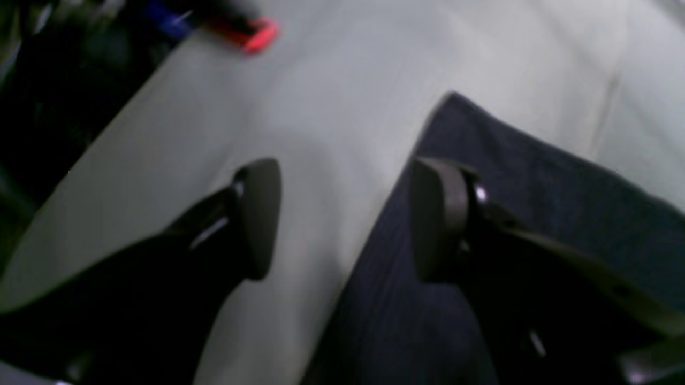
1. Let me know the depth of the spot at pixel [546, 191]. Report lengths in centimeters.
I'd estimate 21.3 cm.
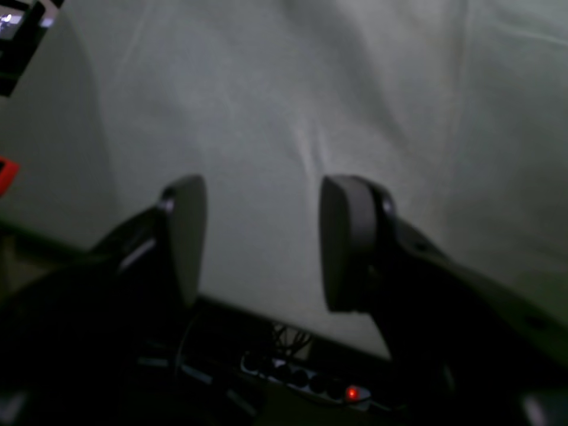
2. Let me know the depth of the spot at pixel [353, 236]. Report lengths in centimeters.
I'd estimate 8.6 cm.
